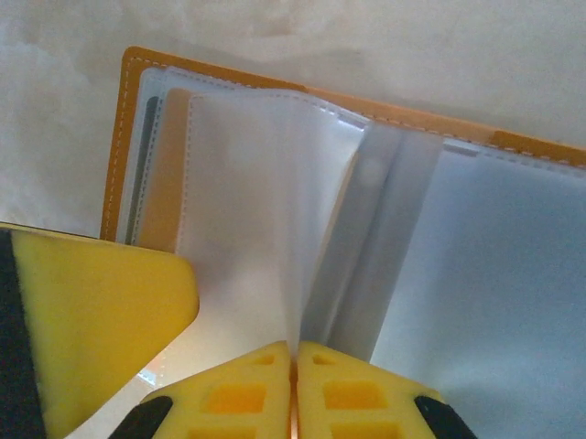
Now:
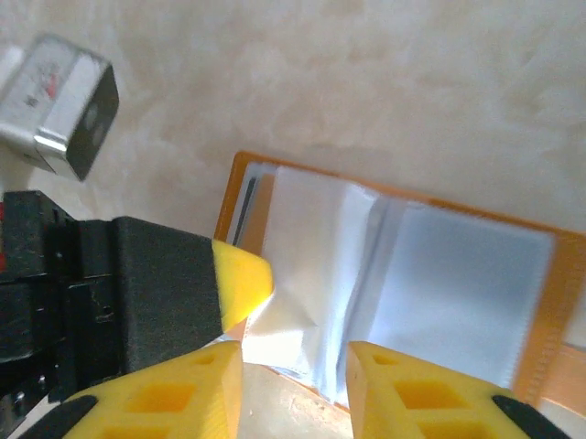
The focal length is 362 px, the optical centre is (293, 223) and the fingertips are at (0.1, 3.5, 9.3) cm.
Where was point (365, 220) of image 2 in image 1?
[348, 170]
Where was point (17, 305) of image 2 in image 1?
out of view
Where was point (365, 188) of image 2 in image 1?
[345, 110]
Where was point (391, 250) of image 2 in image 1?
[405, 233]
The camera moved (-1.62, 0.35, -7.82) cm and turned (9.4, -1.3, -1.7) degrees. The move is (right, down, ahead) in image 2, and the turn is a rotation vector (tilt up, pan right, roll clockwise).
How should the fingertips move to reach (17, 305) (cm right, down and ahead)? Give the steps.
Same point in image 1: out of view, so can't triangulate
Estimated depth ~ 9.2 cm
Right of the camera = (x - centre x) * depth / focal length = (17 - 293) * 9.2 / 362 = -7.0 cm
Down from the camera = (y - centre y) * depth / focal length = (305 - 223) * 9.2 / 362 = 2.1 cm
From the fingertips = (right, down, depth) - fingertips = (-7.0, 2.1, 9.2) - (0.1, 3.5, 9.3) = (-7.1, -1.4, -0.1) cm
Is that point where the fingertips would close? no
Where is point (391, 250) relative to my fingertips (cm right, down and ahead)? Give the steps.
Same point in image 1: (405, 233)
Lens distortion: small
With the camera's turn undone = (405, 233) rotated by (-9.4, 1.3, 1.7) degrees = (415, 297)
Disparity in y = 297 - 250 = 47 px
Pixels from centre = 297 - 223 = 74 px
Depth = (focal length * move down - pixels from centre * move ahead) / disparity = (362 * 0.35 - 74 * (-7.82)) / 47 = (126.7 - (-578.68)) / 47 = 705.38 / 47 = 15.0 cm
Right of the camera = (x - centre x) * depth / focal length = (391 - 293) * 15.0 / 362 = 4.1 cm
Down from the camera = (y - centre y) * depth / focal length = (250 - 223) * 15.0 / 362 = 1.1 cm
From the fingertips = (right, down, depth) - fingertips = (4.1, 1.1, 15.0) - (0.1, 3.5, 9.3) = (4.0, -2.4, 5.7) cm
Is that point where the fingertips would close? no
